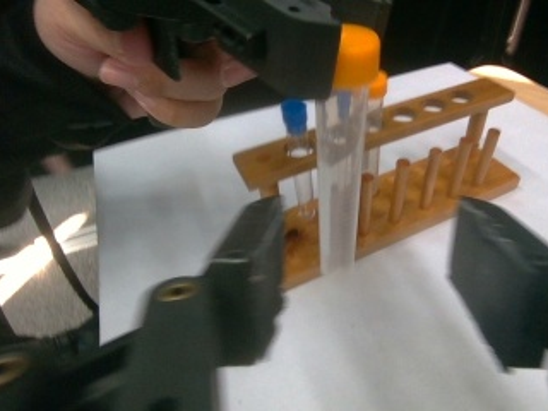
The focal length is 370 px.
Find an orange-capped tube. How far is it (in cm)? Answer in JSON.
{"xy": [341, 110], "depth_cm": 10.9}
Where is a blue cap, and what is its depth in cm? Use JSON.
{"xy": [295, 110], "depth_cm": 22.8}
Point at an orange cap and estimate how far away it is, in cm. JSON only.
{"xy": [358, 55], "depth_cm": 9.9}
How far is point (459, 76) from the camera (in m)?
0.54
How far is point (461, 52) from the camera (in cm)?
148.8
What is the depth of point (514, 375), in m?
0.23
